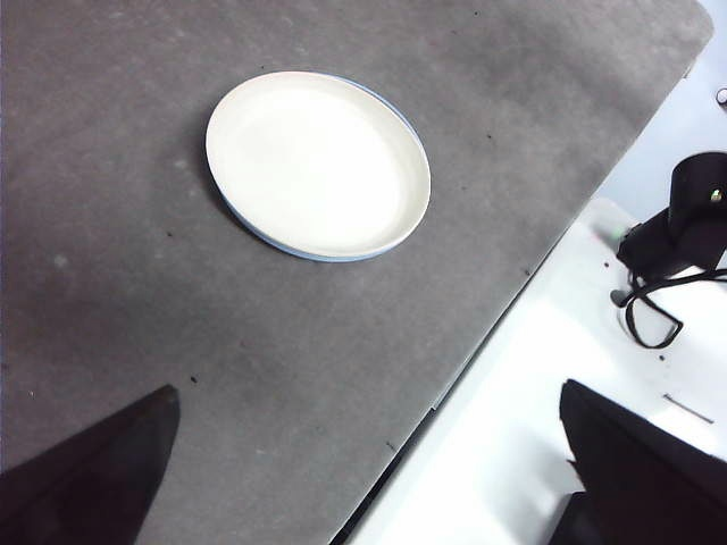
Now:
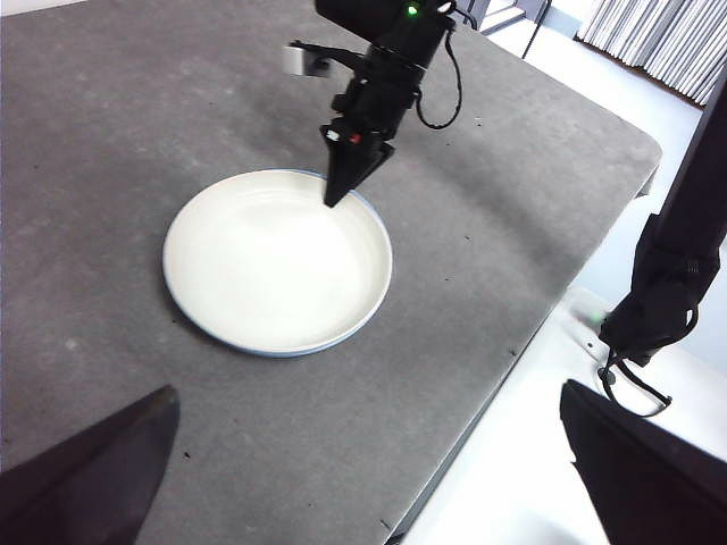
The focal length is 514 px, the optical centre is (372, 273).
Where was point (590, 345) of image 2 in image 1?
[606, 265]
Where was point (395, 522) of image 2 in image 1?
[400, 443]
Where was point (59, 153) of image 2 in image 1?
[21, 19]
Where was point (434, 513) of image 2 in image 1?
[437, 436]
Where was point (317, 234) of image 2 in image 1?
[325, 132]
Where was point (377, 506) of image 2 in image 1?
[383, 429]
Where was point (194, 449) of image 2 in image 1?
[202, 374]
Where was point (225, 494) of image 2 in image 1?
[235, 419]
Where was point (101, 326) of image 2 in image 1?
[92, 239]
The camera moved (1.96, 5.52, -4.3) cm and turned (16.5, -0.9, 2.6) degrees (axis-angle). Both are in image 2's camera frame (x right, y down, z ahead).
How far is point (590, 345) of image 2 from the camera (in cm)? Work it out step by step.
In image 1: (606, 265)
Lens distortion: small
With the camera's turn undone = (606, 265) rotated by (-16.5, 0.9, -2.6) degrees = (627, 406)
Disparity in y = 406 - 345 = 61 px
Pixels from centre = 406 - 273 = 133 px
Depth = (focal length * move down - pixels from centre * move ahead) / disparity = (514 * 5.52 - 133 * (-4.3)) / 61 = (2837.28 - (-571.9)) / 61 = 3409.18 / 61 = 55.9 cm
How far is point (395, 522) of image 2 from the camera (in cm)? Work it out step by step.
In image 1: (400, 443)
Lens distortion: small
With the camera's turn undone = (400, 443) rotated by (-16.5, 0.9, -2.6) degrees = (426, 629)
Disparity in y = 629 - 522 = 107 px
Pixels from centre = 629 - 273 = 356 px
Depth = (focal length * move down - pixels from centre * move ahead) / disparity = (514 * 5.52 - 356 * (-4.3)) / 107 = (2837.28 - (-1530.8)) / 107 = 4368.08 / 107 = 40.8 cm
